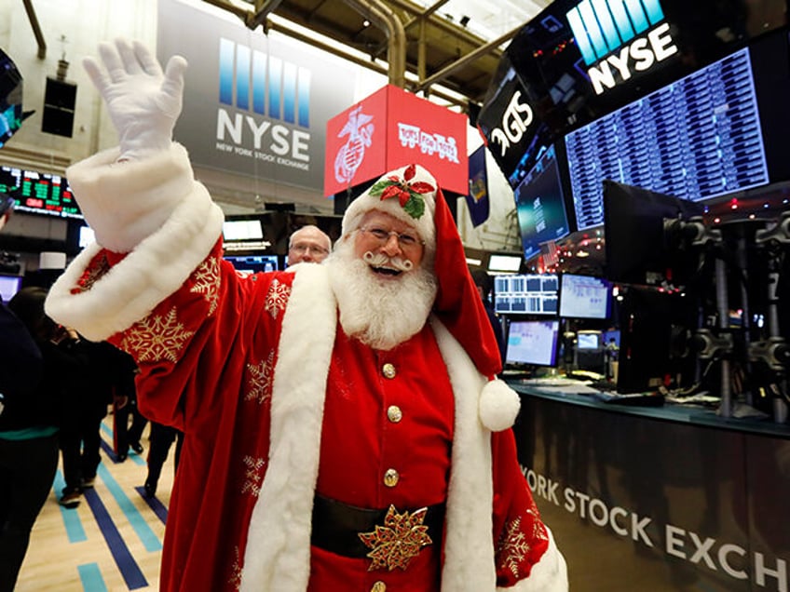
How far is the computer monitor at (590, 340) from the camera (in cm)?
605.9
